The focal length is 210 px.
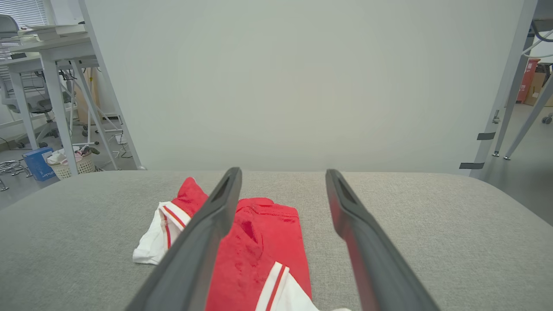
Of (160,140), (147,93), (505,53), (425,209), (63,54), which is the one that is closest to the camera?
(425,209)

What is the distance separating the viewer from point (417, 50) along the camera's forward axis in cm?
51.7

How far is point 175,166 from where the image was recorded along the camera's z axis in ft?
2.755

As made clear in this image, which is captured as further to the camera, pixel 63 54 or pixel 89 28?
pixel 63 54

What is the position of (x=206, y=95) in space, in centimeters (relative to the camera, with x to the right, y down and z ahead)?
(-22.4, -19.5, 68.4)

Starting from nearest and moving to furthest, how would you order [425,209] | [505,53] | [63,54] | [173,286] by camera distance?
[173,286], [425,209], [505,53], [63,54]

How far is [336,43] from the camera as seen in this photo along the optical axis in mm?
547

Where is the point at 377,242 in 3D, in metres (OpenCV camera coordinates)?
(0.032, 0.028, 0.067)

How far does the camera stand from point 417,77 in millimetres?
544

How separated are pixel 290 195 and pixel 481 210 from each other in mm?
316

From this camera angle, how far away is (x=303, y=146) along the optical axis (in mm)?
694

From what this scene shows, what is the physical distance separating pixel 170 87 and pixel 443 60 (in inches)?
31.09

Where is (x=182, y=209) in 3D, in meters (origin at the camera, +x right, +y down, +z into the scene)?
(-0.118, 0.068, 0.268)

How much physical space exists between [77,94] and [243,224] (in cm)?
303.1

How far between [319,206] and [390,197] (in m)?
0.130

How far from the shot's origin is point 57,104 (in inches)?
38.87

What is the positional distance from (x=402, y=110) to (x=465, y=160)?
252mm

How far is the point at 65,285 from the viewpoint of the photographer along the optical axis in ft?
0.824

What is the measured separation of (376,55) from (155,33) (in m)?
0.641

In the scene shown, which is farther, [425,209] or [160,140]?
[160,140]

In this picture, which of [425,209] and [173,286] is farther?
[425,209]

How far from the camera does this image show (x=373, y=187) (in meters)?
0.411

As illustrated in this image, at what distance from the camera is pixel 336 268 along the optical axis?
251mm
